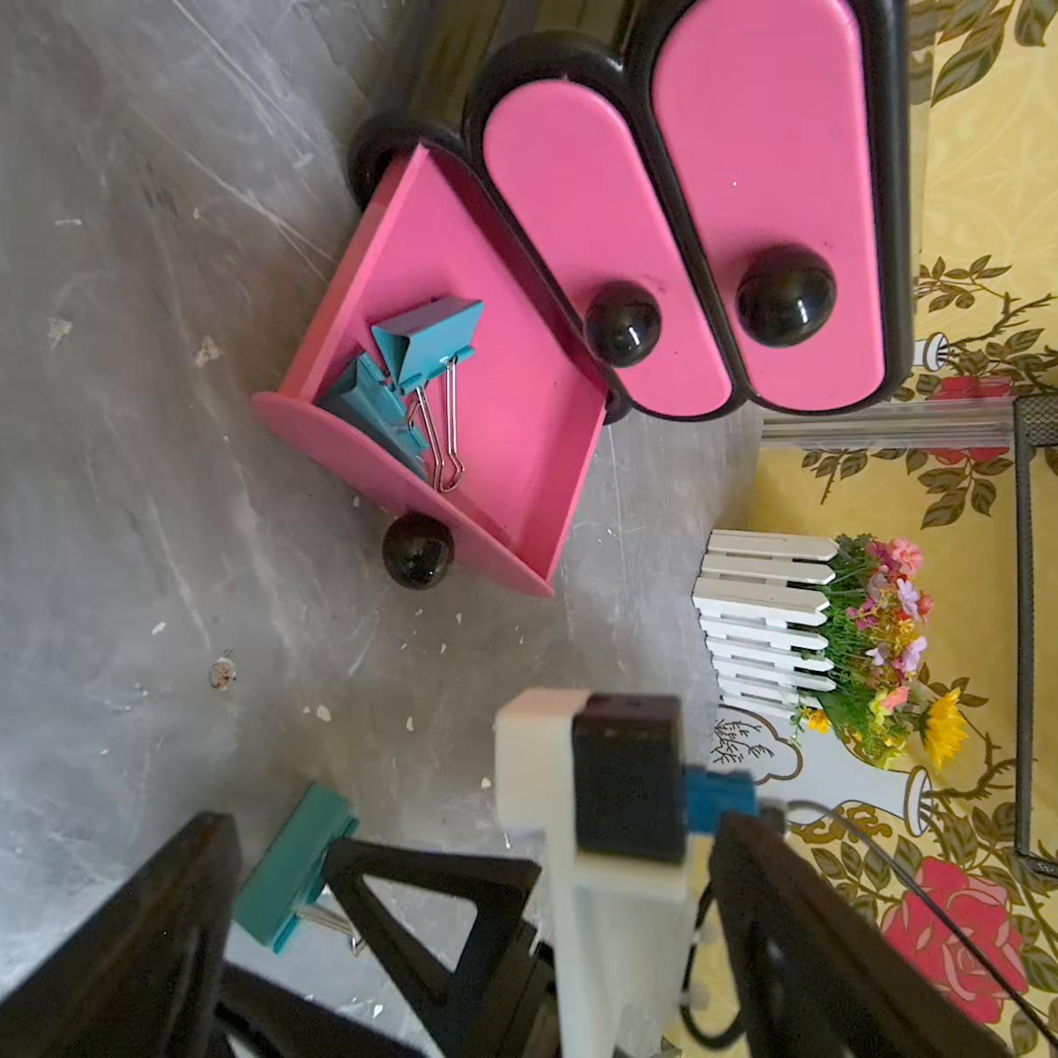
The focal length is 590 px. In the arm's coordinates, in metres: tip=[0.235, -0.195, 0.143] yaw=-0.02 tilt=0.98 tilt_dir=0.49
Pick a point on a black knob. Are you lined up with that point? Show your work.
Black knob: at (788, 292)
Going straight down, the gripper lands at: (107, 676)
Gap right in the image ≈ 0.146 m
Gap up in the image ≈ 0.113 m
Image right, in the arm's axes = (cos(yaw), sin(yaw)) = (cos(-0.02), sin(-0.02)) = (1.000, -0.020)
Image up, in the arm's axes = (-sin(yaw), cos(yaw)) = (0.020, 1.000)
Move = gap right * image right + gap up * image up = 0.146 * (1.000, -0.020) + 0.113 * (0.020, 1.000) = (0.148, 0.110) m
Goal = tip + move = (0.235, -0.195) + (0.148, 0.110) = (0.383, -0.085) m
Length of the move = sqrt(0.148^2 + 0.110^2) = 0.184 m
Lined up (within 0.02 m)? 0.184 >= 0.02, so no
